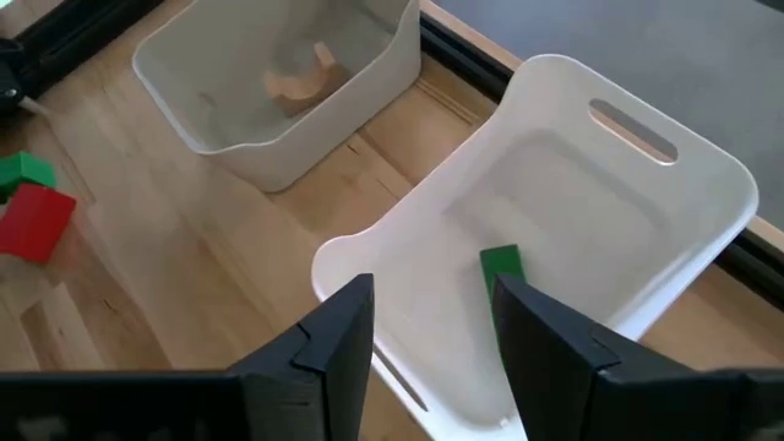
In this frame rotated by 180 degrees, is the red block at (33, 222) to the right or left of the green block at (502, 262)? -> right
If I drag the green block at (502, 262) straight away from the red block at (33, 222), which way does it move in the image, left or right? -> right
